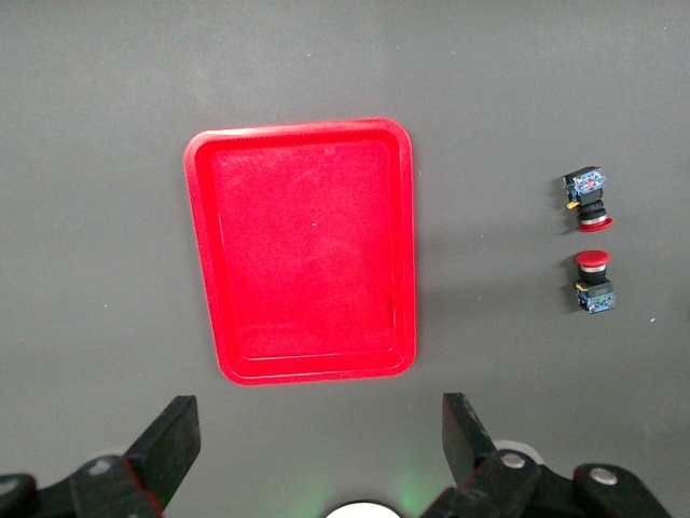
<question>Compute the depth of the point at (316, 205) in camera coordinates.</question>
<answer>The distance from the camera to the point at (316, 205) is 20.7 in.</answer>
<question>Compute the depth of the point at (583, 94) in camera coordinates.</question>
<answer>The distance from the camera to the point at (583, 94) is 19.5 in.</answer>
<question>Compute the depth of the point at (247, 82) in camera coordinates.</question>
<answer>The distance from the camera to the point at (247, 82) is 19.1 in.</answer>
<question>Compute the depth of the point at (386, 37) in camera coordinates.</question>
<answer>The distance from the camera to the point at (386, 37) is 18.6 in.</answer>
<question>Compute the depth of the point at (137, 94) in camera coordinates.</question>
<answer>The distance from the camera to the point at (137, 94) is 19.1 in.</answer>
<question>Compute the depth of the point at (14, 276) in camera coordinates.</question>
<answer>The distance from the camera to the point at (14, 276) is 21.5 in.</answer>
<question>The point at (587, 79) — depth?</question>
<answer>In camera coordinates, the point at (587, 79) has a depth of 19.3 in.</answer>
